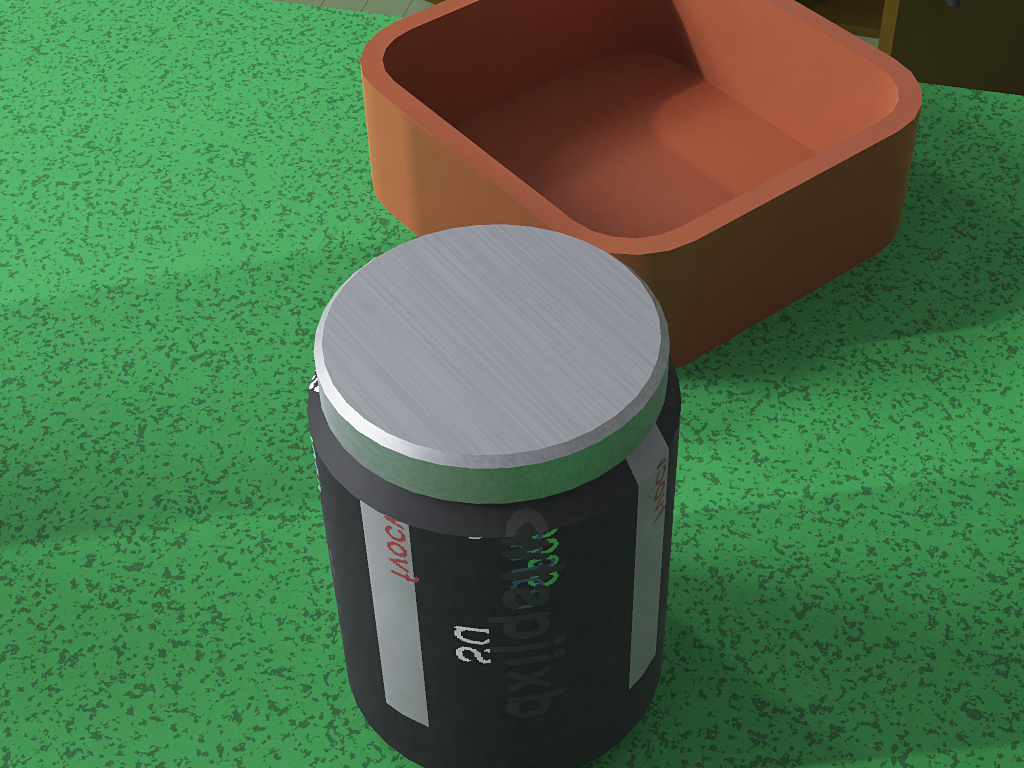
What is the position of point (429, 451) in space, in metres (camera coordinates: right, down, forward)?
(-0.017, 0.014, 0.342)

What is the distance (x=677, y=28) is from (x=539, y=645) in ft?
1.106

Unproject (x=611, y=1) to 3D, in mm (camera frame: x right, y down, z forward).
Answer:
(39, -149, 642)

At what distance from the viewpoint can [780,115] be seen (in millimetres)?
618

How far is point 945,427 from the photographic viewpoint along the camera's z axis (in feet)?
1.683

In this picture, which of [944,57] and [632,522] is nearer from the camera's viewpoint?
[632,522]

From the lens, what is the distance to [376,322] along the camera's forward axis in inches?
14.58

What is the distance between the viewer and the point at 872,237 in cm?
56.5

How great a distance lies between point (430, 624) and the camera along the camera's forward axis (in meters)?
0.377

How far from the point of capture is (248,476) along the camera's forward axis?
50.5cm

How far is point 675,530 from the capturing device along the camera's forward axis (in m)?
0.485

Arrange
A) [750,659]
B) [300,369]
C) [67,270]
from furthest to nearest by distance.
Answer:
1. [67,270]
2. [300,369]
3. [750,659]

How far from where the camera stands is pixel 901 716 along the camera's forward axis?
0.438 metres

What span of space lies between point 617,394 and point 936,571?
0.539 feet

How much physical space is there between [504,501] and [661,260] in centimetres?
16.9

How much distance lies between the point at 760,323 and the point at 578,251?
17.6 centimetres

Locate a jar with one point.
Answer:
(497,494)
